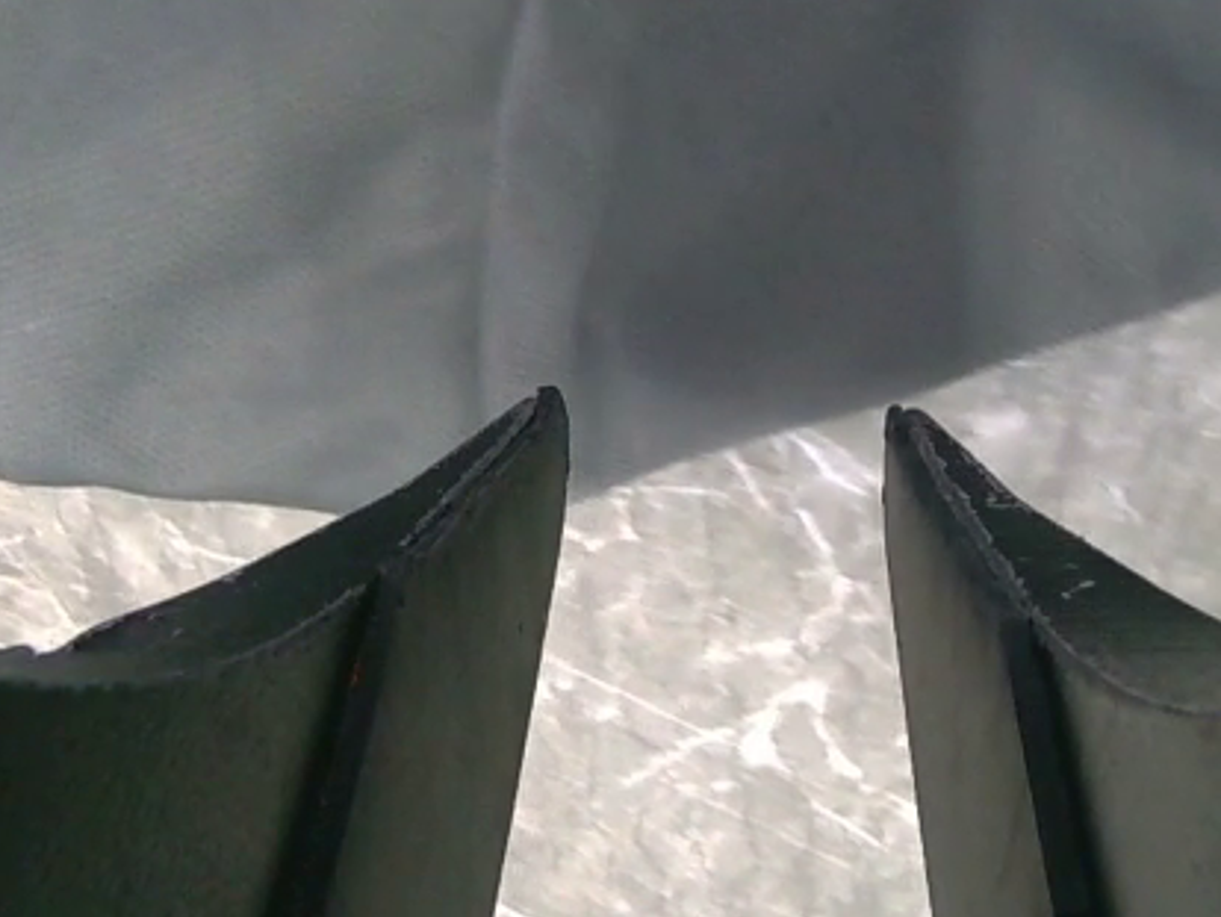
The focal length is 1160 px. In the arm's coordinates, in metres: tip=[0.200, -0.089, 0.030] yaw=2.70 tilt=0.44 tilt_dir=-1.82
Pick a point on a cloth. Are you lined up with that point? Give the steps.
Cloth: pixel (729, 7)
Spot straight below the gripper: (745, 341)
Offset right in the image ~ -0.002 m
Offset up in the image ~ 0.049 m
Image right, in the arm's axes = (cos(yaw), sin(yaw)) = (cos(2.70), sin(2.70)) = (-0.904, 0.427)
Image up, in the arm's axes = (-sin(yaw), cos(yaw)) = (-0.427, -0.904)
Move = offset right * image right + offset up * image up = -0.002 * (-0.904, 0.427) + 0.049 * (-0.427, -0.904) = (-0.019, -0.045) m
New position = tip + move = (0.200, -0.089) + (-0.019, -0.045) = (0.181, -0.134) m
Length of the move = sqrt((-0.019)**2 + (-0.045)**2) = 0.049 m
Lined up (within 0.02 m)? 0.049 >= 0.02, so no
